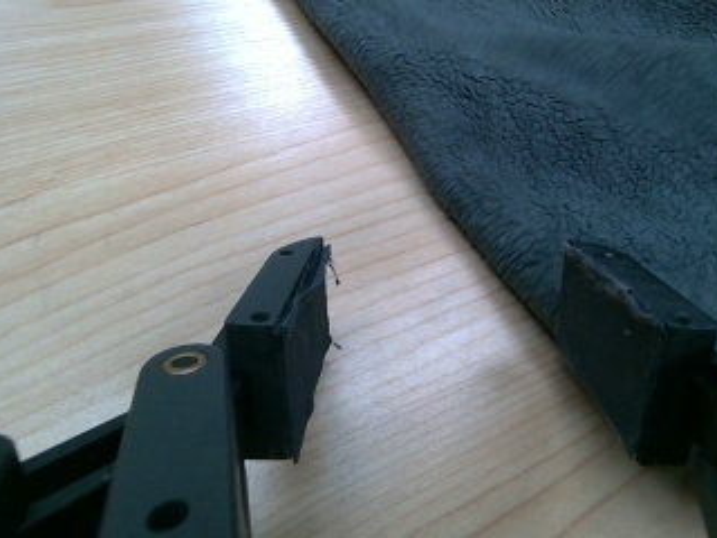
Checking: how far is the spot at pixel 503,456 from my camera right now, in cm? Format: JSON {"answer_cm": 10.3}
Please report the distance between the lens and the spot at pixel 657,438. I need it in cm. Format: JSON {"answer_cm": 6.8}
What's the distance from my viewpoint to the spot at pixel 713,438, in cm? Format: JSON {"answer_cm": 6.1}
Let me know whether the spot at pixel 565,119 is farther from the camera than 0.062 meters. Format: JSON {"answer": true}
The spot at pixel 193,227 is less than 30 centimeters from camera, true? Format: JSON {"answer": true}
